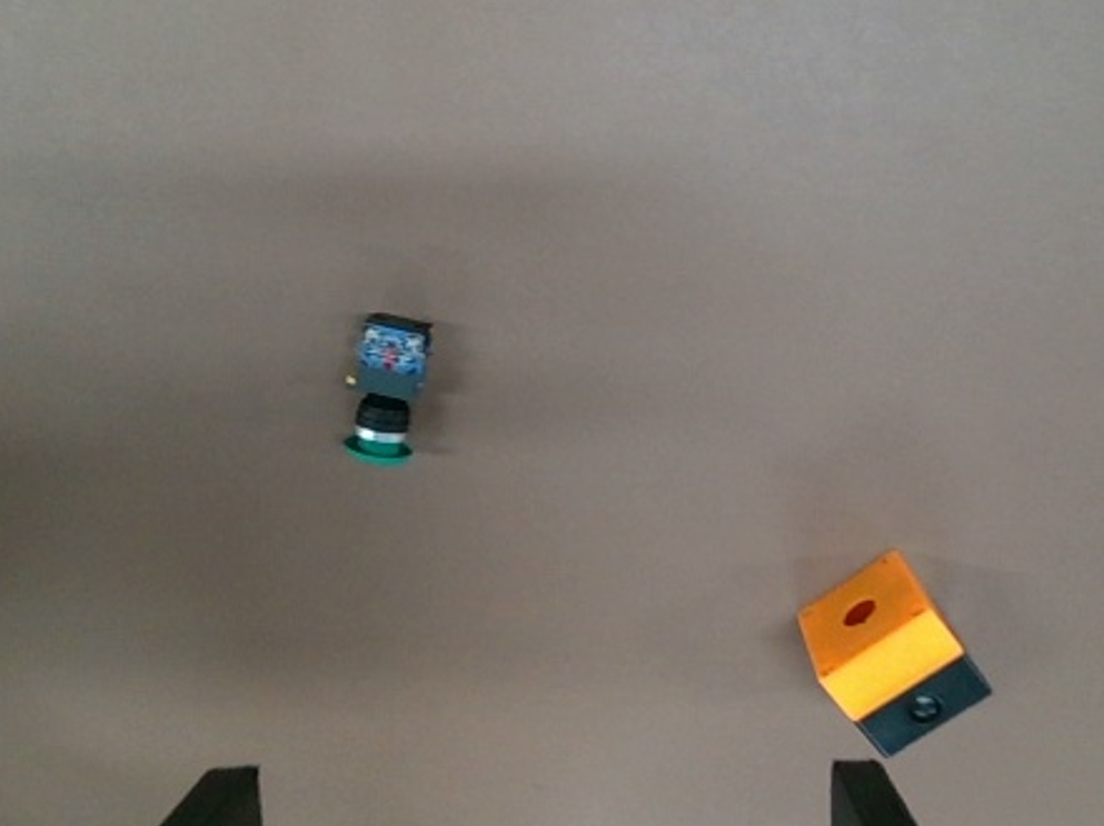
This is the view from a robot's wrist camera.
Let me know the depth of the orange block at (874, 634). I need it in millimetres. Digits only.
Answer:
523
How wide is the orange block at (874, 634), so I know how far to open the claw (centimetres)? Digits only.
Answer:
7.2
